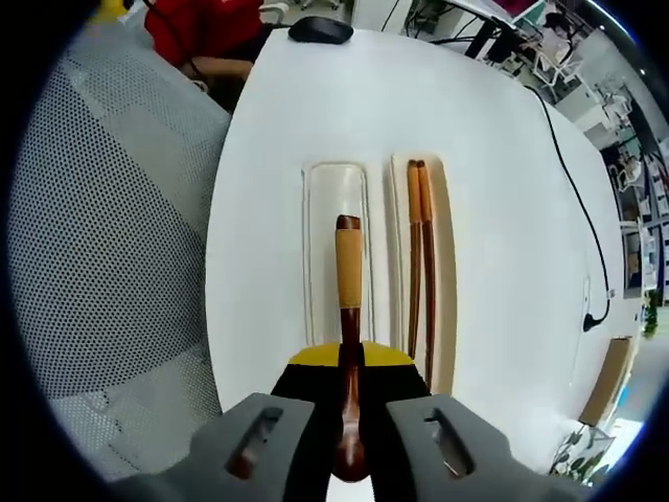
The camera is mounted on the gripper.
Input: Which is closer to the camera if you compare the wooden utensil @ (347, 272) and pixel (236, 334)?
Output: The wooden utensil @ (347, 272).
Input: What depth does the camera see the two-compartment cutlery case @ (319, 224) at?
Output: 186 mm.
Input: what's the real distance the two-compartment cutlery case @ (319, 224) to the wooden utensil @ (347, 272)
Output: 73 mm.
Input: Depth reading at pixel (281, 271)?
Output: 177 mm.
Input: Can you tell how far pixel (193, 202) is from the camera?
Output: 175 mm.
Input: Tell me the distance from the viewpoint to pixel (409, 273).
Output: 183 mm.
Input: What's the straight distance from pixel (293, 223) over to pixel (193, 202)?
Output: 105 mm.
